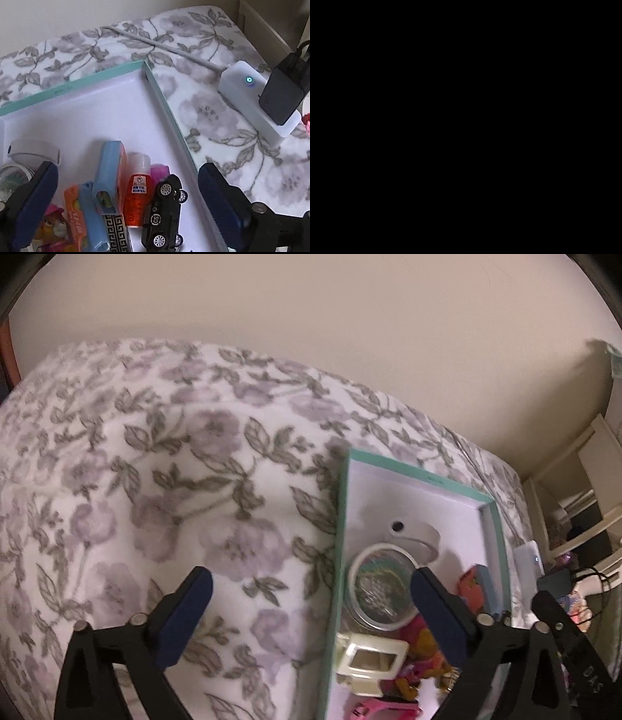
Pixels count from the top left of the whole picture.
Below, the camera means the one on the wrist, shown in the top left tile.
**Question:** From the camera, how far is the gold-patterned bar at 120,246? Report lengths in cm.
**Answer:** 17.2 cm.

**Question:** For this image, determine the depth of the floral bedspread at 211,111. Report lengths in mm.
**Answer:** 261 mm.

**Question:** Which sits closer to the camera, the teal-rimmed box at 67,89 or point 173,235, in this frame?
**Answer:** Point 173,235.

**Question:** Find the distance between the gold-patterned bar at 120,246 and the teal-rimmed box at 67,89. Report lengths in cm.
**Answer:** 20.3 cm.

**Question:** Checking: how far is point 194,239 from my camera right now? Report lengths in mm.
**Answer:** 187 mm.

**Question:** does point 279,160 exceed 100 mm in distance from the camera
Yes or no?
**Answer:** Yes.

